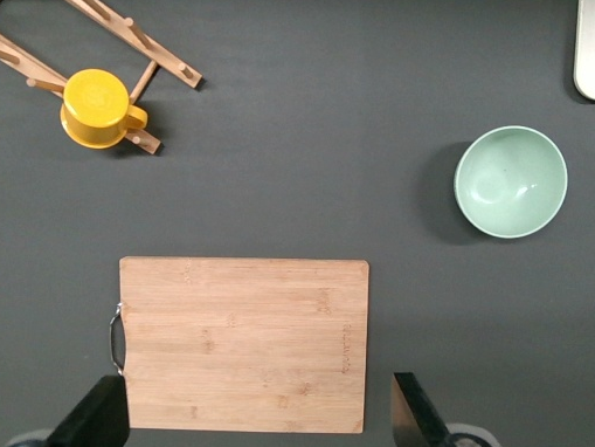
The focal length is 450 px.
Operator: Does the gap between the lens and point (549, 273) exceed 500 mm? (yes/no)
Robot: yes
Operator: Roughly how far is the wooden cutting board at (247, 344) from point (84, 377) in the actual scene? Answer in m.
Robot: 0.238 m
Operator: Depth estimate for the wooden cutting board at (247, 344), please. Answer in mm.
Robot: 610 mm
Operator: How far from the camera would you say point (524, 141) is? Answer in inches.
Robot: 22.1 in
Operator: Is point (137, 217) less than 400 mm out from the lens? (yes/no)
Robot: no
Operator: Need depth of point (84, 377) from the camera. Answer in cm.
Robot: 62.5 cm
